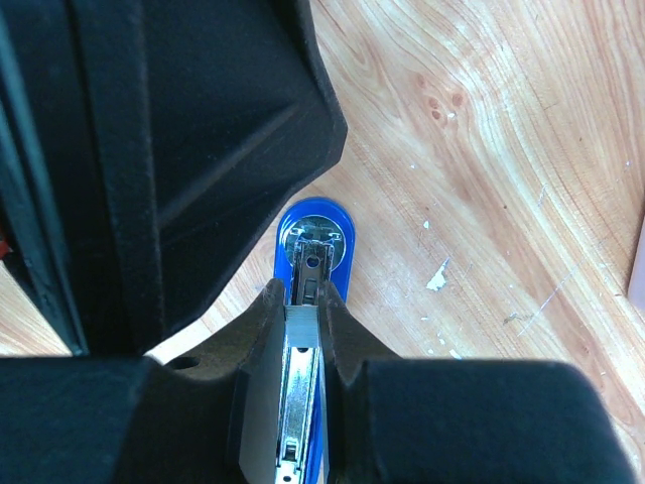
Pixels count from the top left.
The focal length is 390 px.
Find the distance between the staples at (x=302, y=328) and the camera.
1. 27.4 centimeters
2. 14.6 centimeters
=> 2. 14.6 centimeters
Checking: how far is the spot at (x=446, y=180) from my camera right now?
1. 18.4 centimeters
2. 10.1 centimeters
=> 1. 18.4 centimeters
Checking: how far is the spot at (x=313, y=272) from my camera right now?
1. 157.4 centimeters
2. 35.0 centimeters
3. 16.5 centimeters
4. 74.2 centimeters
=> 3. 16.5 centimeters
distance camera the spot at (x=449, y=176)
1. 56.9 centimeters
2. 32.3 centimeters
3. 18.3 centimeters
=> 3. 18.3 centimeters
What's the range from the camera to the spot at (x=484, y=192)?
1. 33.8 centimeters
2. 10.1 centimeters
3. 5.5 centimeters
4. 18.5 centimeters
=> 4. 18.5 centimeters
